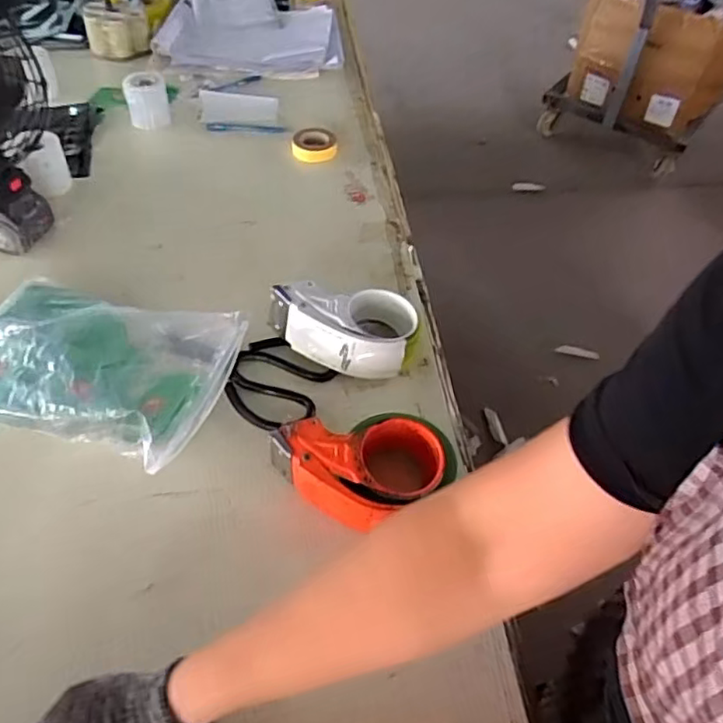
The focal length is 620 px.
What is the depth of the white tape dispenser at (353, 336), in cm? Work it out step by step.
Edges: (268, 318), (418, 334)
Physical span: about 16.7 cm
Span in the image = sqrt((418 - 268)^2 + (334 - 318)^2) = 151 px
Distance from the camera = focal length * physical span / span in the image = 620 * 16.7 / 151 = 68.6 cm
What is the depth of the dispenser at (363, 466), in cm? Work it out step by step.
Edges: (273, 464), (455, 456)
Physical span: about 17.1 cm
Span in the image = sqrt((455 - 273)^2 + (464 - 456)^2) = 182 px
Distance from the camera = focal length * physical span / span in the image = 620 * 17.1 / 182 = 58.3 cm
